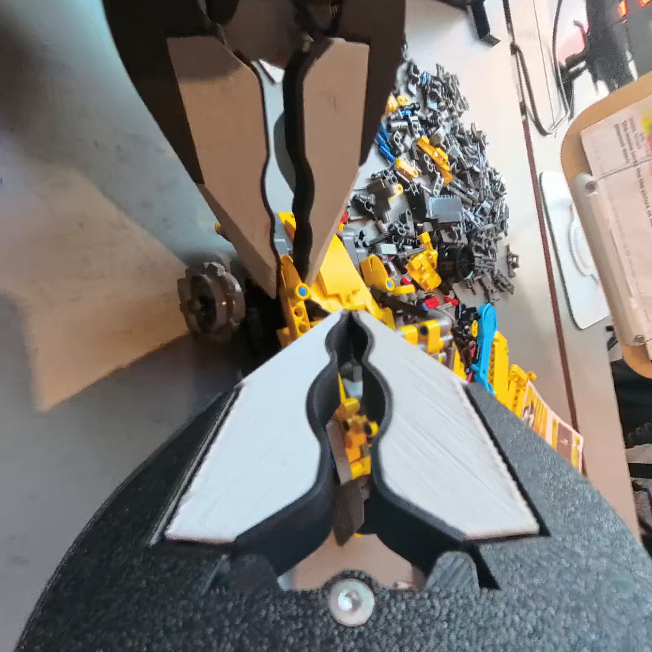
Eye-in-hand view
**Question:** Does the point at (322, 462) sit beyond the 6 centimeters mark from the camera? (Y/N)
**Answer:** Y

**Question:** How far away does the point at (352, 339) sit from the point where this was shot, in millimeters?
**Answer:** The depth is 131 millimeters.

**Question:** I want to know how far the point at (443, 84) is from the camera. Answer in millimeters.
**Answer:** Roughly 393 millimeters from the viewpoint.

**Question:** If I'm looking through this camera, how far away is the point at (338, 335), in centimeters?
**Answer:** It's 12.1 centimeters away.

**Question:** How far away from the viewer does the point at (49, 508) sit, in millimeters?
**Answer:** I'd say 162 millimeters.

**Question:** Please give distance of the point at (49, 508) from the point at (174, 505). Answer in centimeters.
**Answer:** About 13.3 centimeters apart.

